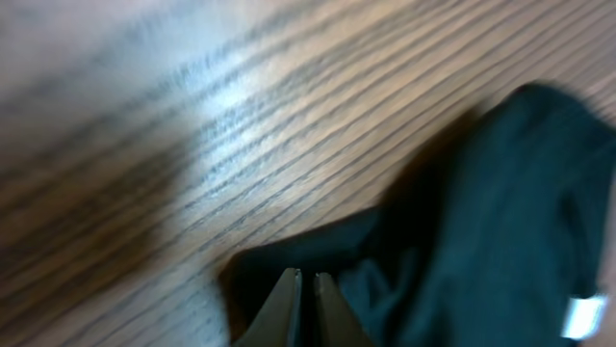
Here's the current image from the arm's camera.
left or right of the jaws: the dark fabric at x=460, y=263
Right, that's it.
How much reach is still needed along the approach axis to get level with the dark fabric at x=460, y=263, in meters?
0.027 m forward.
